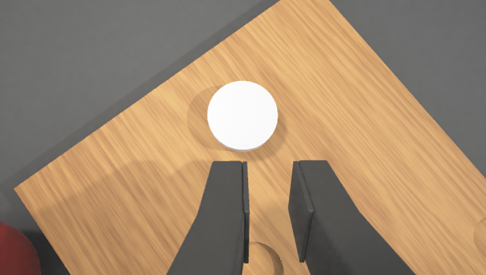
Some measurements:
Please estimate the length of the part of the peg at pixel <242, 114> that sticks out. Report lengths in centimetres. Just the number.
1.0
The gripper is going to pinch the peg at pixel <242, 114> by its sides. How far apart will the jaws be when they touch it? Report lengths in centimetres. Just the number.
3.0
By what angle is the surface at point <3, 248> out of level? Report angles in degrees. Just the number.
79
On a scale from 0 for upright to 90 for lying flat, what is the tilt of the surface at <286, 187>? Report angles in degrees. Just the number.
90
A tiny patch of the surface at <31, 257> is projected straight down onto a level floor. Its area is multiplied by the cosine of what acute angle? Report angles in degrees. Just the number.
76
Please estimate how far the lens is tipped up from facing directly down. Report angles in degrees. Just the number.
9
